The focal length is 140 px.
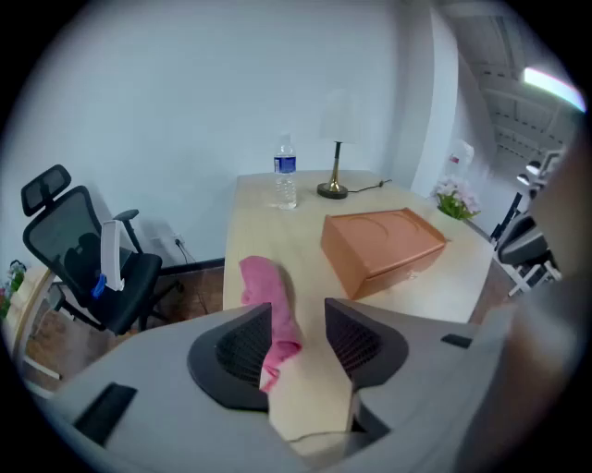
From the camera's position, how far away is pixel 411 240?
0.727ft

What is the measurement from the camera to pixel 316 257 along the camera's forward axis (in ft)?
0.922

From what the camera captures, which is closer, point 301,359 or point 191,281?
point 301,359

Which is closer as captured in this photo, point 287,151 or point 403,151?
point 287,151

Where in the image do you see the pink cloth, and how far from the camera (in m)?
(262,282), 0.196 m

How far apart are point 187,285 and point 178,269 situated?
188 mm

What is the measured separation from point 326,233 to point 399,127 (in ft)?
4.360

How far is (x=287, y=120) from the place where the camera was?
0.668m

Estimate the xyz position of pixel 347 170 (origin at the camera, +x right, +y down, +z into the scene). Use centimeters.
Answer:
(36.9, -48.1, 96.2)

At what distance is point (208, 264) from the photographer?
1050 millimetres

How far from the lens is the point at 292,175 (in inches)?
15.21

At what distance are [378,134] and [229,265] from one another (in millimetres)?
1287

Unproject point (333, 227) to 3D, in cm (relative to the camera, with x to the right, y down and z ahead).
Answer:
(6.4, -1.2, 24.8)

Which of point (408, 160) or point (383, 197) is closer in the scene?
point (383, 197)

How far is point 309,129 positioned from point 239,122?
1.348 ft

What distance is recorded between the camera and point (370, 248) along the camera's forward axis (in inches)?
8.07

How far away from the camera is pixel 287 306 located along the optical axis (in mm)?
181

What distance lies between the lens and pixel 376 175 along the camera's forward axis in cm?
90.9
